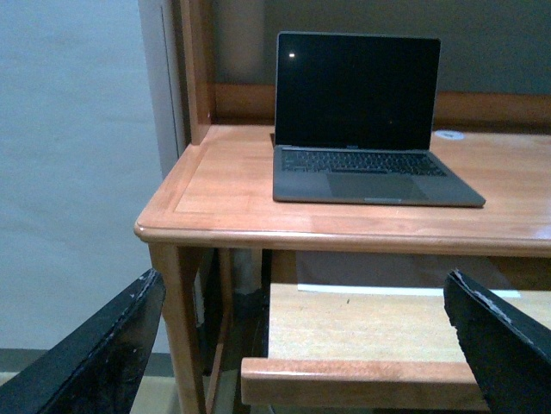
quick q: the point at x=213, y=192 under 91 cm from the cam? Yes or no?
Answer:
yes
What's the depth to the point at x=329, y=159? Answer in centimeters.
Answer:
60 cm
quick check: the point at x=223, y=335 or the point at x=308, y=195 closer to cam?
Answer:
the point at x=308, y=195
